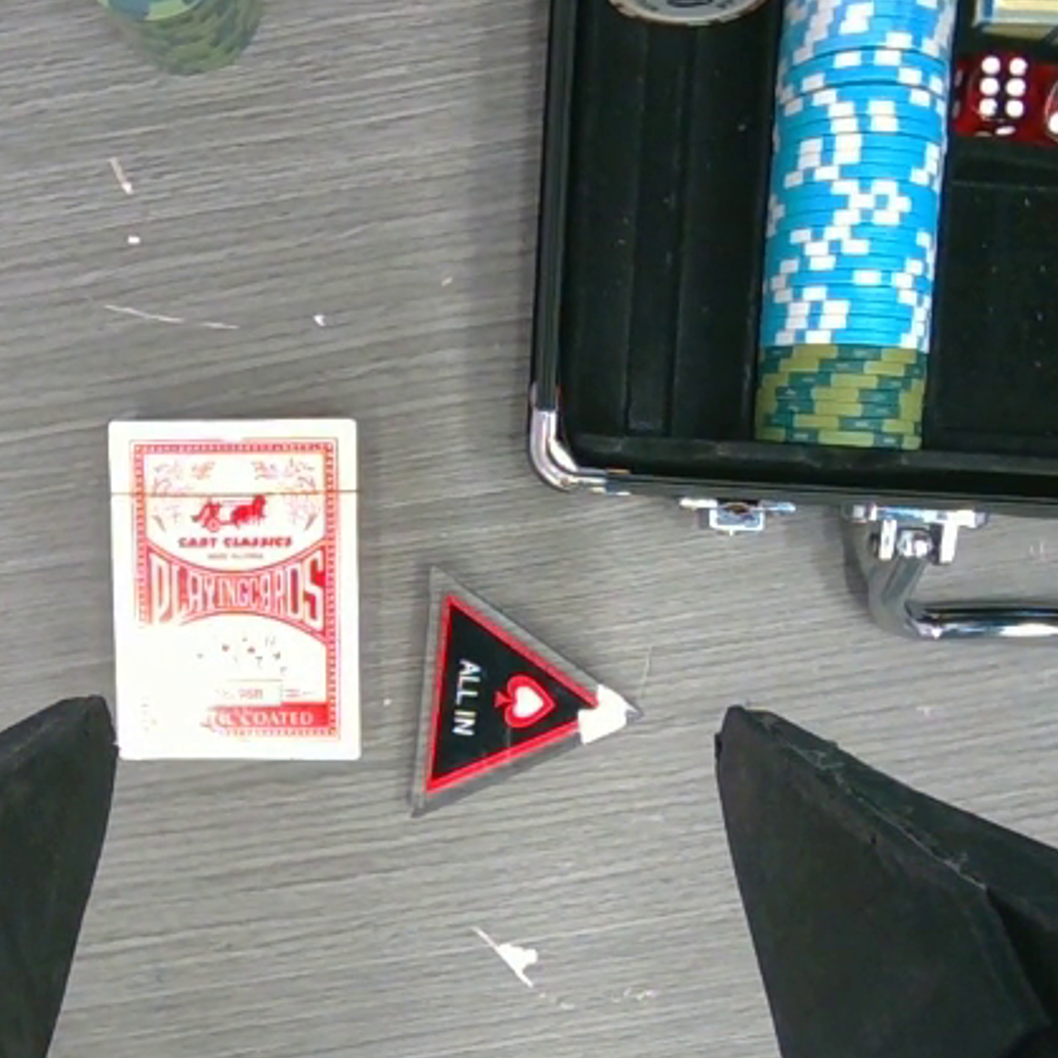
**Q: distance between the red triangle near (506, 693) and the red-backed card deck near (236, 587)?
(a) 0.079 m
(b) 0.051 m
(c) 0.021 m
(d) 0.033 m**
a

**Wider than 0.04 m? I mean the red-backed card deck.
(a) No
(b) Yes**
b

